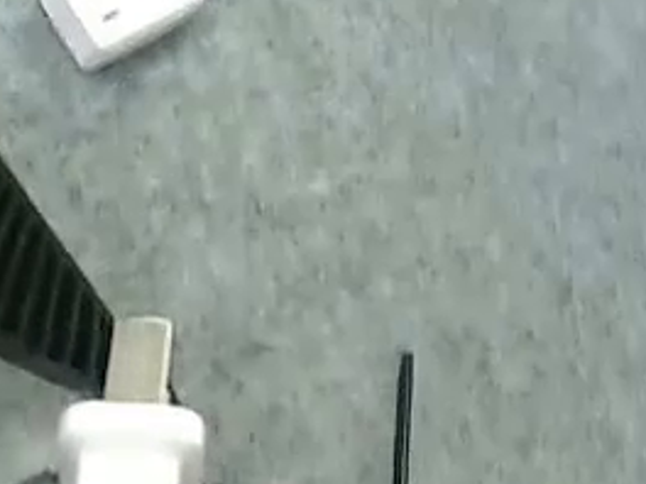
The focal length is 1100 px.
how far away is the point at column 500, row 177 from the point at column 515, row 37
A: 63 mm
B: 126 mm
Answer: A
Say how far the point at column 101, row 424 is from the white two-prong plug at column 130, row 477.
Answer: 8 mm
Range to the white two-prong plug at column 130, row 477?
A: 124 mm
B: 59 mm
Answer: A
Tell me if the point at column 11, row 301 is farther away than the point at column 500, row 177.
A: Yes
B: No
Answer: B
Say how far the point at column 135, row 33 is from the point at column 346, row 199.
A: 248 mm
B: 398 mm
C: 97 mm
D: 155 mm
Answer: C
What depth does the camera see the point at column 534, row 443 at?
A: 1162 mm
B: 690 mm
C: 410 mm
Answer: C
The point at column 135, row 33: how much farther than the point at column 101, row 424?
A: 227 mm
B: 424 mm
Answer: A
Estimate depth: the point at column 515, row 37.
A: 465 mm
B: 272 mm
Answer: A
